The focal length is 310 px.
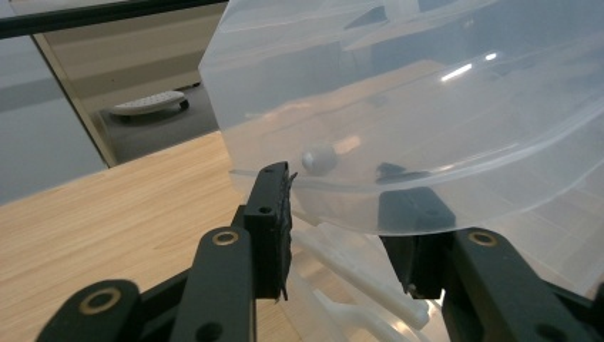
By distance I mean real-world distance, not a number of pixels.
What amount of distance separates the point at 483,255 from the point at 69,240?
393 mm

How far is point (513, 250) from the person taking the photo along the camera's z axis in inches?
2.64

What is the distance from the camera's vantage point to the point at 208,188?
1.249 feet

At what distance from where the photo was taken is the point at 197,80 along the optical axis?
1.378 meters

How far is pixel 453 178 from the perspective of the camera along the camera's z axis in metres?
0.073

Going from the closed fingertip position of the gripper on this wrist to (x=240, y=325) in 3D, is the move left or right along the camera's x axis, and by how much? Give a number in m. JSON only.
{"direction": "left", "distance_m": 0.020}

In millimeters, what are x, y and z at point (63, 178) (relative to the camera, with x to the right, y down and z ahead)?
(-974, 33, 1247)

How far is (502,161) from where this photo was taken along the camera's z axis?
0.238ft

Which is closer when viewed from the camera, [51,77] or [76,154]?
[51,77]

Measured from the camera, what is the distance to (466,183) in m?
0.073

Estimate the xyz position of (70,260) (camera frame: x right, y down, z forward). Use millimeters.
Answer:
(-232, 89, 306)

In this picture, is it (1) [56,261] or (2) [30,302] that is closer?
(2) [30,302]

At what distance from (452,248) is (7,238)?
0.442 m

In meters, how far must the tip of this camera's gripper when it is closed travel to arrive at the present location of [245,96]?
0.095

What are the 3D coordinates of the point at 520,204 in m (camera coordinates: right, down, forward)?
(0.052, 0.008, 0.074)

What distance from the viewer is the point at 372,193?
83 millimetres

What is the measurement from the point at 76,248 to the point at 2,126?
1.112 m

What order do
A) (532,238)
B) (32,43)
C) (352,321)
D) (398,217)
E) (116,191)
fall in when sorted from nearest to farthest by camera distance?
(398,217)
(352,321)
(532,238)
(116,191)
(32,43)

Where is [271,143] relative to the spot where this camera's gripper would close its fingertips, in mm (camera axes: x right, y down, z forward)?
(-27, -23, 59)

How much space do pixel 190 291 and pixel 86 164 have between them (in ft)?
4.899

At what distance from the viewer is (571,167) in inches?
3.00

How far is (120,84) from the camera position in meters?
1.221

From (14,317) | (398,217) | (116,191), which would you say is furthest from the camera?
(116,191)

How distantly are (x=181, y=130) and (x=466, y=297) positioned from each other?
177.7cm

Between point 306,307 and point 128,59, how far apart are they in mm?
1283

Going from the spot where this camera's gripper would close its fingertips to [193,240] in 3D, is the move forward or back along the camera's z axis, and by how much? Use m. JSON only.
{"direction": "forward", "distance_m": 0.205}

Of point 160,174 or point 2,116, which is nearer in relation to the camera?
point 160,174
